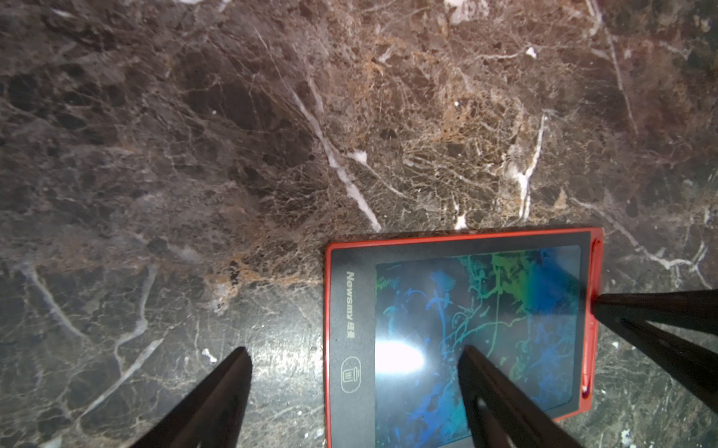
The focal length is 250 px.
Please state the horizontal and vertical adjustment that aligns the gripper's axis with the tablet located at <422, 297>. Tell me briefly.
Move 4.2 cm right and 2.2 cm down.

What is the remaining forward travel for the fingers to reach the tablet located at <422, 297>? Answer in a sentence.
Only counting the approach direction, the tablet located at <422, 297> is forward of the fingertip plane by 5.5 cm.

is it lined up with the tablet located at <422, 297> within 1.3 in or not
No.

